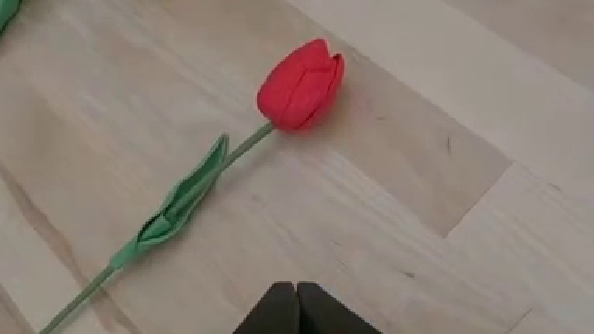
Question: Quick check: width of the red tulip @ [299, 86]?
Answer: Roughly 4.5 cm

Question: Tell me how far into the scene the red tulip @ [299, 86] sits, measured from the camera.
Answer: Roughly 23.7 cm

